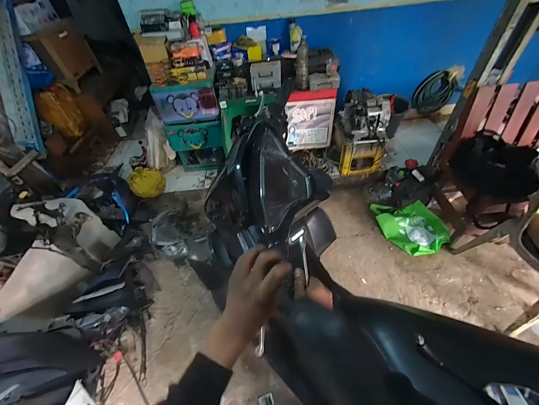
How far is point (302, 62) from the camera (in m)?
1.508
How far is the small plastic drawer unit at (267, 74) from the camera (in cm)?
159.0
